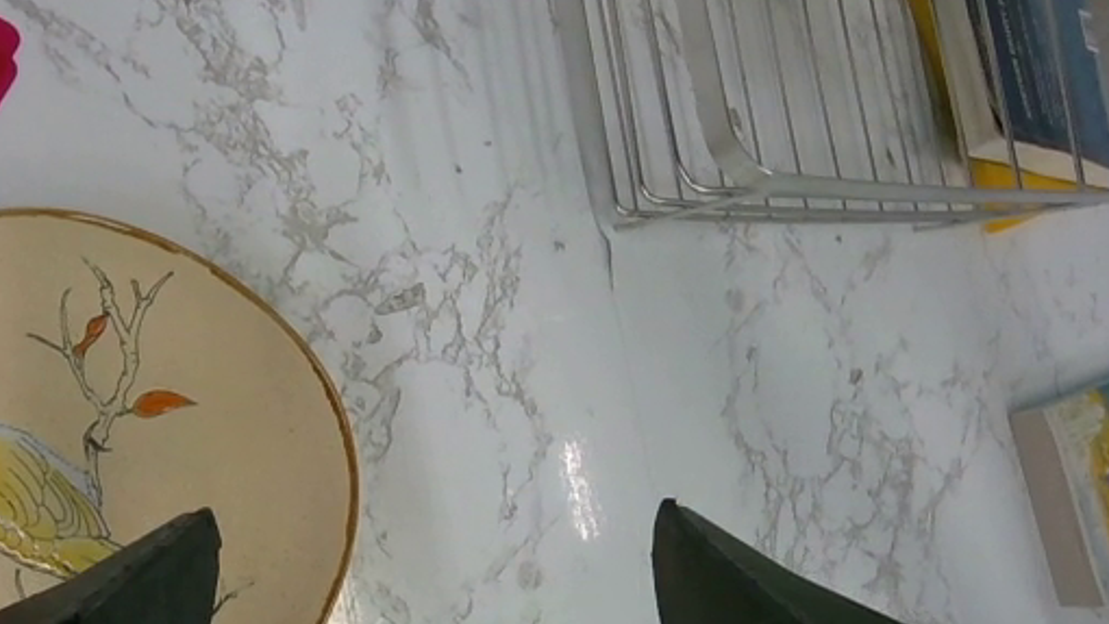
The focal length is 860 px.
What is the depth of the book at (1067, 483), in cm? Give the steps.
Actual size ≈ 13.3 cm
Edges: (1067, 398), (1067, 605)
Apparent size = 605 − 398 = 207 px
Depth = focal length × actual size / apparent size = 860 × 13.3 / 207 = 55.3 cm
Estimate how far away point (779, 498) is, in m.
0.45
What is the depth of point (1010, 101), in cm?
52.9
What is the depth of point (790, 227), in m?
0.48
